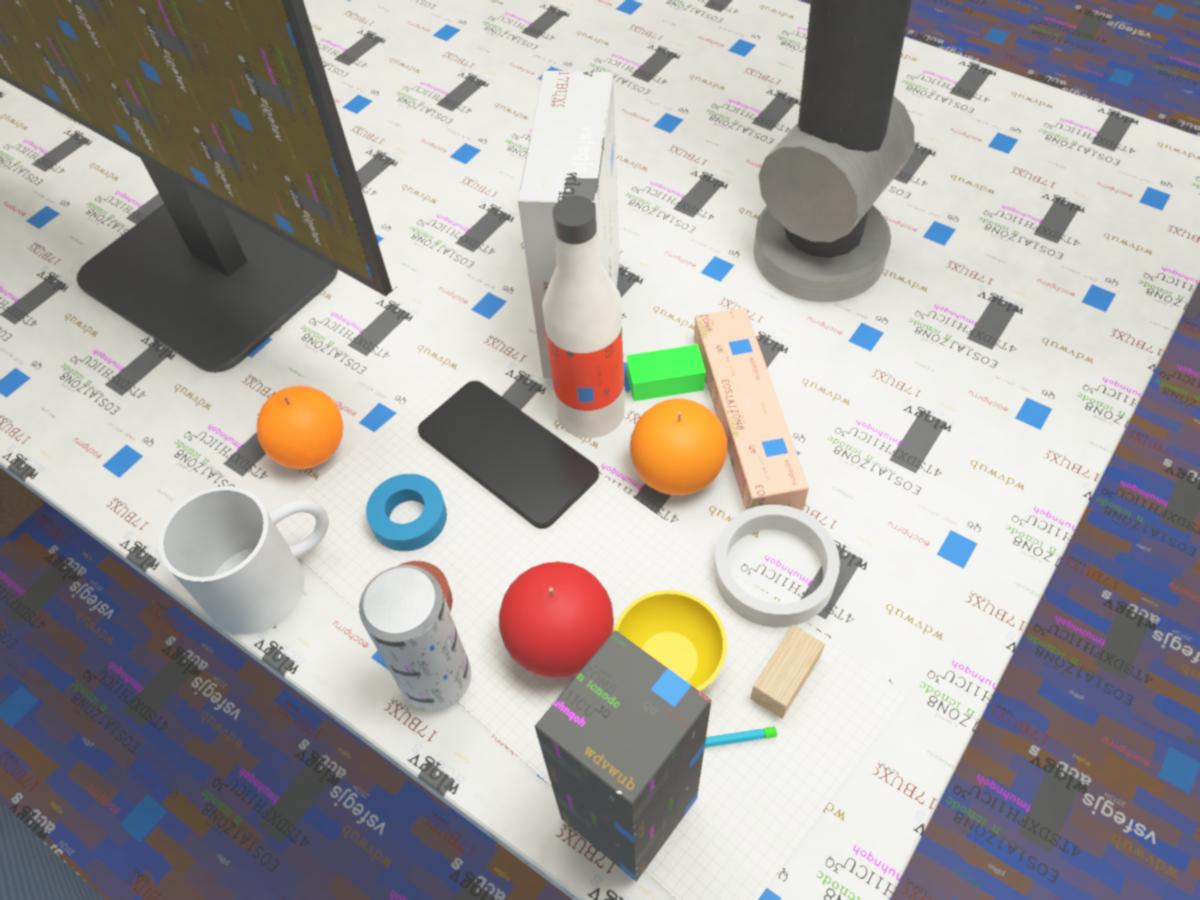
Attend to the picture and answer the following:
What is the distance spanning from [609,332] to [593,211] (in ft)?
0.344

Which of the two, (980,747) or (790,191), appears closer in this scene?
(790,191)

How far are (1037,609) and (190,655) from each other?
4.592 ft

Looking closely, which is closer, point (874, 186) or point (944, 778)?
point (944, 778)

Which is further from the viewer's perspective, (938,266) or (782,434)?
(938,266)

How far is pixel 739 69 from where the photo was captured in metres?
1.135

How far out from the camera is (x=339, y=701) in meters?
0.740

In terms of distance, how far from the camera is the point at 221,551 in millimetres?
791

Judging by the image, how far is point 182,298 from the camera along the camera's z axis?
95.9cm

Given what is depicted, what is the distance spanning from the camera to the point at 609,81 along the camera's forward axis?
0.798 meters

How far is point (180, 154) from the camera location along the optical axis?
807 mm

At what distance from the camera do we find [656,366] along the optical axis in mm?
869

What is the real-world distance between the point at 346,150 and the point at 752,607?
42.5 centimetres

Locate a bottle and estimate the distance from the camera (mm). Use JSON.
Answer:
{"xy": [583, 326], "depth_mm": 744}

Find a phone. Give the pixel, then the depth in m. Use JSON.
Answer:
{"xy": [509, 453], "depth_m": 0.844}

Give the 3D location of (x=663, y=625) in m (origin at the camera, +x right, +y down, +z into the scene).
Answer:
(0.048, 0.131, 0.752)

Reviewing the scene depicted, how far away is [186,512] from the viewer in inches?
28.98

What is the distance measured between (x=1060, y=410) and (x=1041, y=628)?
0.899m

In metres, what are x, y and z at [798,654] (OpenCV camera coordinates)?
(0.141, 0.146, 0.716)
